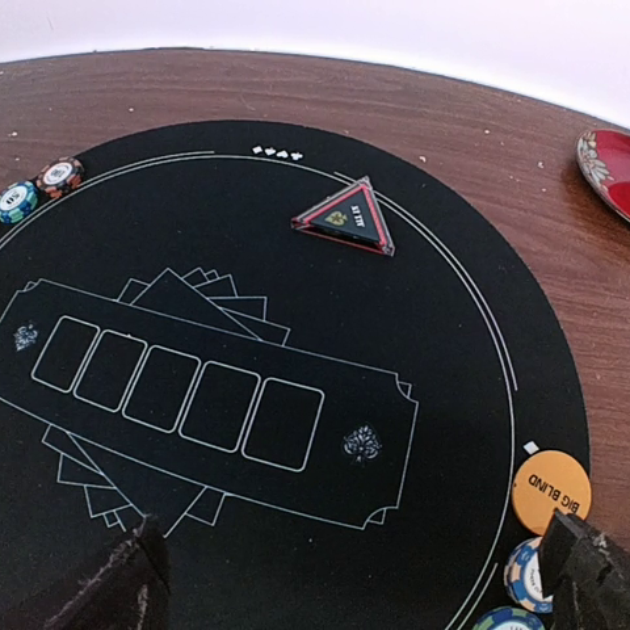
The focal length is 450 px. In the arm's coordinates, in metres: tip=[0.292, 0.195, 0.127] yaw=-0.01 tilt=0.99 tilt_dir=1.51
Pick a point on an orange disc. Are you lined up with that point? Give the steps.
Orange disc: pixel (550, 482)
Going straight down, the gripper lands at: (341, 559)
Offset right in the picture ~ 0.112 m
Offset up in the picture ~ 0.033 m
Picture right, in the arm's axes = (cos(yaw), sin(yaw)) = (cos(-0.01), sin(-0.01)) = (1.000, -0.010)
Picture up, in the arm's axes = (-sin(yaw), cos(yaw)) = (0.010, 1.000)
Move = offset right * picture right + offset up * picture up = 0.112 * (1.000, -0.010) + 0.033 * (0.010, 1.000) = (0.112, 0.032) m
Target = tip + move = (0.292, 0.195) + (0.112, 0.032) = (0.404, 0.227) m
Distance to move = sqrt(0.112**2 + 0.032**2) = 0.116 m
Lined up (within 0.02 m)? 0.116 >= 0.02, so no
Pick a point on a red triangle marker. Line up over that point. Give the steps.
Red triangle marker: pixel (349, 217)
Going straight down, the gripper lands at: (341, 559)
Offset right in the picture ~ 0.005 m
Offset up in the picture ~ 0.209 m
Picture right, in the arm's axes = (cos(yaw), sin(yaw)) = (cos(-0.01), sin(-0.01)) = (1.000, -0.010)
Picture up, in the arm's axes = (-sin(yaw), cos(yaw)) = (0.010, 1.000)
Move = offset right * picture right + offset up * picture up = 0.005 * (1.000, -0.010) + 0.209 * (0.010, 1.000) = (0.007, 0.209) m
Target = tip + move = (0.292, 0.195) + (0.007, 0.209) = (0.299, 0.404) m
Distance to move = sqrt(0.007**2 + 0.209**2) = 0.209 m
Already lined up (within 0.02 m)? 0.209 >= 0.02, so no
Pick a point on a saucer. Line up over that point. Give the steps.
Saucer: pixel (605, 151)
Going straight down, the gripper lands at: (341, 559)
Offset right in the picture ~ 0.261 m
Offset up in the picture ~ 0.331 m
Picture right, in the arm's axes = (cos(yaw), sin(yaw)) = (cos(-0.01), sin(-0.01)) = (1.000, -0.010)
Picture up, in the arm's axes = (-sin(yaw), cos(yaw)) = (0.010, 1.000)
Move = offset right * picture right + offset up * picture up = 0.261 * (1.000, -0.010) + 0.331 * (0.010, 1.000) = (0.264, 0.328) m
Target = tip + move = (0.292, 0.195) + (0.264, 0.328) = (0.556, 0.523) m
Distance to move = sqrt(0.264**2 + 0.328**2) = 0.421 m
Already lined up (within 0.02 m)? 0.421 >= 0.02, so no
